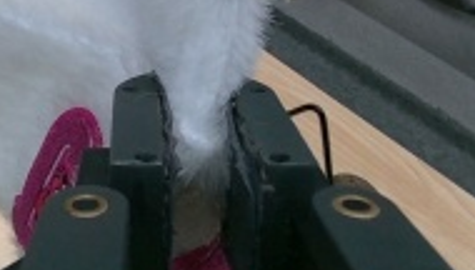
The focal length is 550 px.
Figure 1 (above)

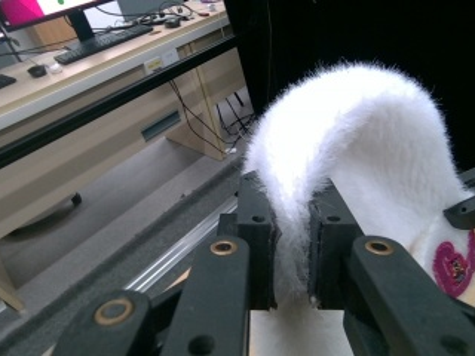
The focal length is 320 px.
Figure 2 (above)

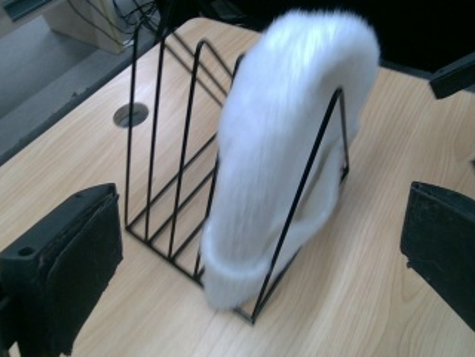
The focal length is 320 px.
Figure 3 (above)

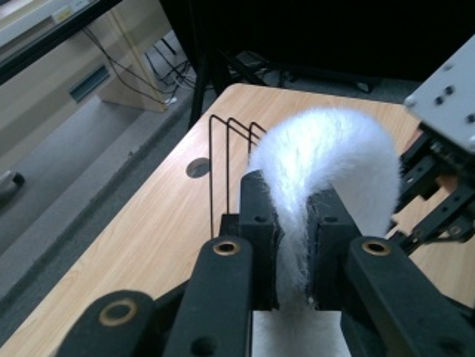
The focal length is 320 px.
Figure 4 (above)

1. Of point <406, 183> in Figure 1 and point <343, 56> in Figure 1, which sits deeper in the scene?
point <343, 56> in Figure 1
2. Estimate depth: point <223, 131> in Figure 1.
9.7 centimeters or so.
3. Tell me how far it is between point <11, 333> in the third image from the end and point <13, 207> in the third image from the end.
Somewhere around 49.7 centimeters.
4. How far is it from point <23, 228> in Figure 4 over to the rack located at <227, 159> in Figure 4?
Close to 139.3 centimeters.
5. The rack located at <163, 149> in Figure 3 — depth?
Depth: 39.2 centimeters.
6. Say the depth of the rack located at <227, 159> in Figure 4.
It's about 56.4 centimeters away.
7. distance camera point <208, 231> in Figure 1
Depth: 10.3 centimeters.
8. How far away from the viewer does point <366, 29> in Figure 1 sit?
Approximately 164.3 centimeters.
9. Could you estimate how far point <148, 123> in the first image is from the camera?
About 8.5 centimeters.
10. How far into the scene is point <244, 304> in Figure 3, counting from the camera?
Depth: 28.0 centimeters.
